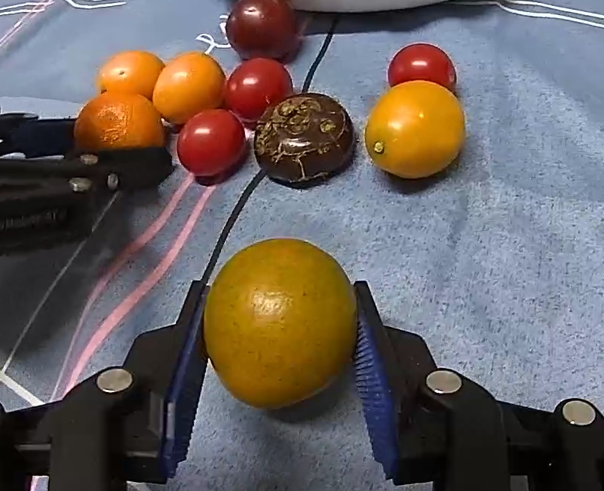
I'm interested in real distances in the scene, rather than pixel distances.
the spot at (582, 312) → the spot at (190, 326) length: 5 in
3D dist the spot at (248, 385) to the spot at (593, 76): 8 in
lens-to-spot at (105, 99) distance: 8 in
the spot at (582, 312) range from camera: 5 in
